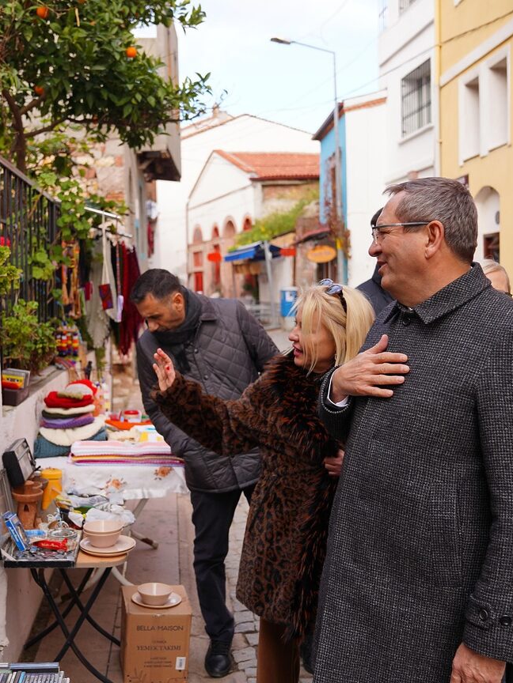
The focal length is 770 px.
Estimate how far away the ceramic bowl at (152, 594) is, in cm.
374.8
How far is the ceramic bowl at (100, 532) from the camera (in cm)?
364.8
